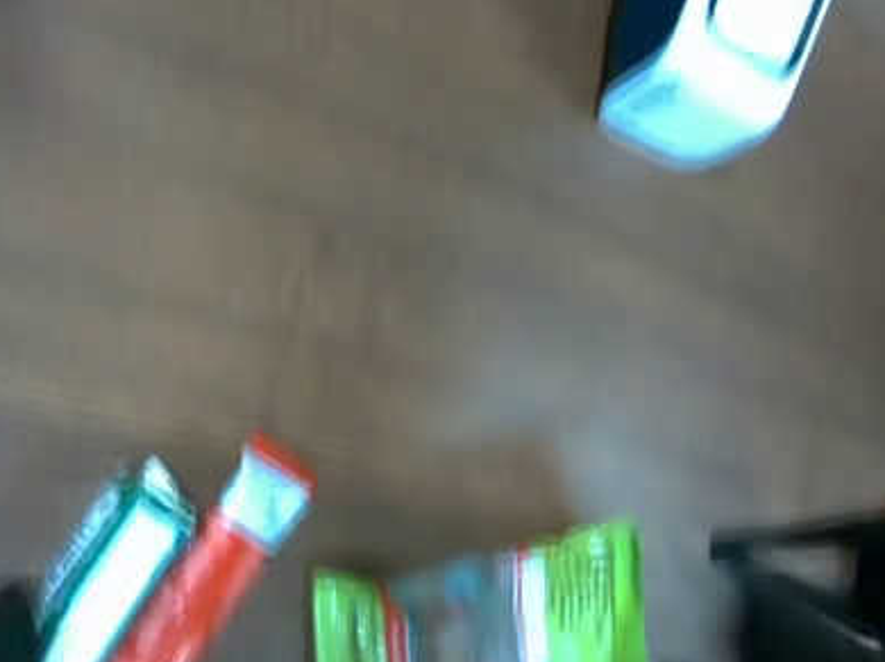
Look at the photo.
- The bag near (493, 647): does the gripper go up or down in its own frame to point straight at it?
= down
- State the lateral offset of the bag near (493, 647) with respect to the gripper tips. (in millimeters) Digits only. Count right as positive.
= 48
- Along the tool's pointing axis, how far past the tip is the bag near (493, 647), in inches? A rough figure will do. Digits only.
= 7
